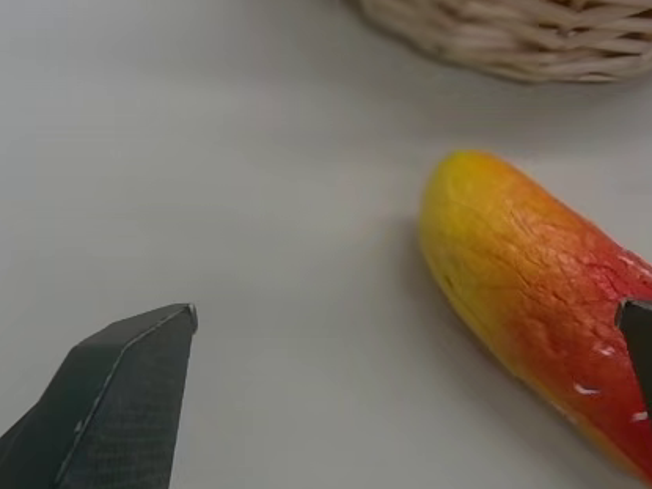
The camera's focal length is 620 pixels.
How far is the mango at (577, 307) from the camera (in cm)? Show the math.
True span ≈ 4.7 cm
Endpoints: (519, 379), (625, 249)
Span in the image = √((625 - 519)² + (379 - 249)²) = 168 px
Distance from the camera = focal length × true span / span in the image = 620 × 4.7 / 168 = 17.3 cm
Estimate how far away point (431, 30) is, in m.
0.234
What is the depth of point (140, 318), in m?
0.091
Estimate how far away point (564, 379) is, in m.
0.161
